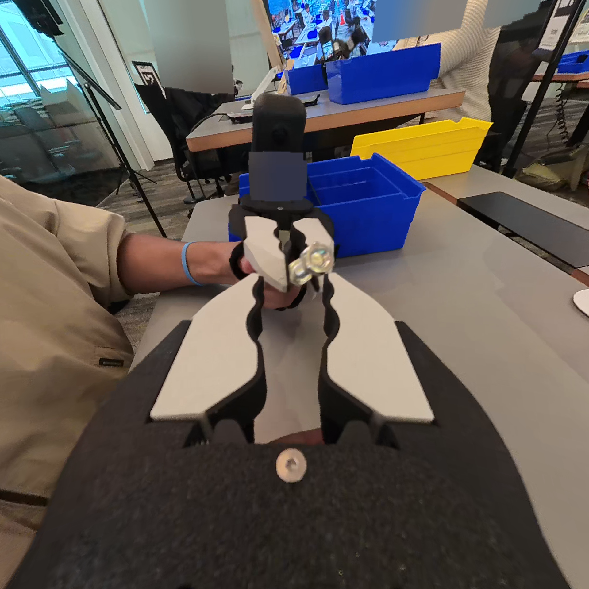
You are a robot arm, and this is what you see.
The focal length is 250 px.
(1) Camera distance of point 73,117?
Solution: About 336.3 centimeters
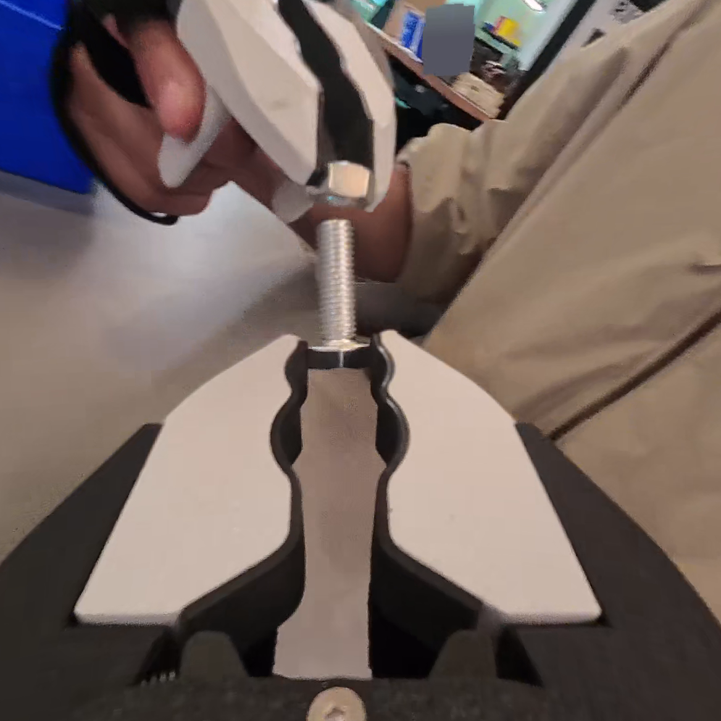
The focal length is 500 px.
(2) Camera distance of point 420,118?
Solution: About 250.1 centimeters
